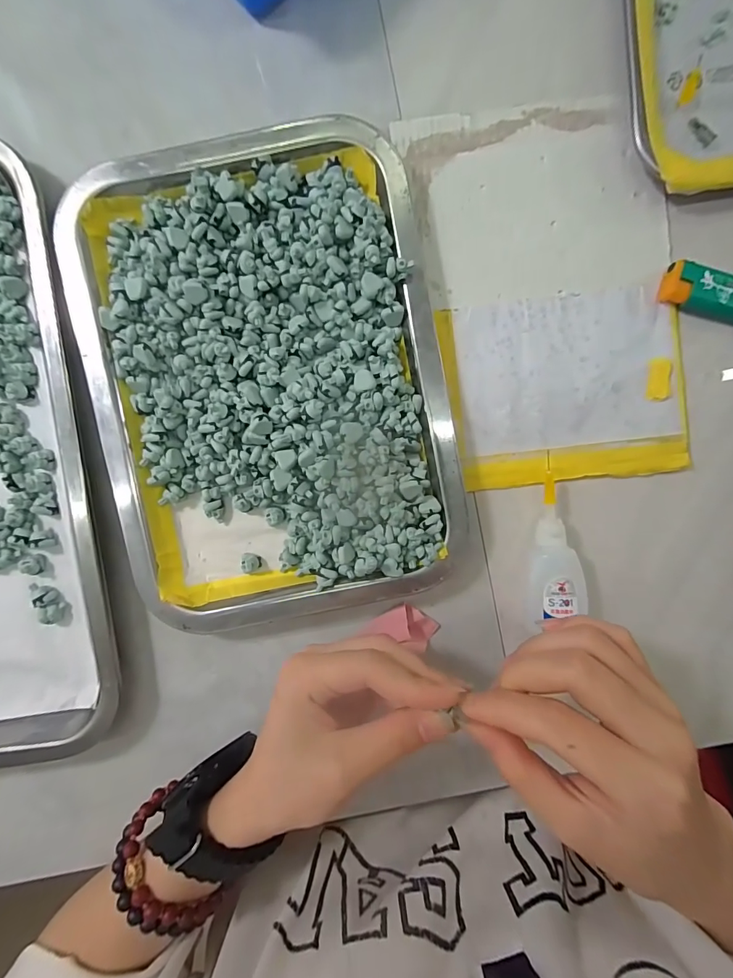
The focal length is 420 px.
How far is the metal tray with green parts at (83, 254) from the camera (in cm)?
24.0
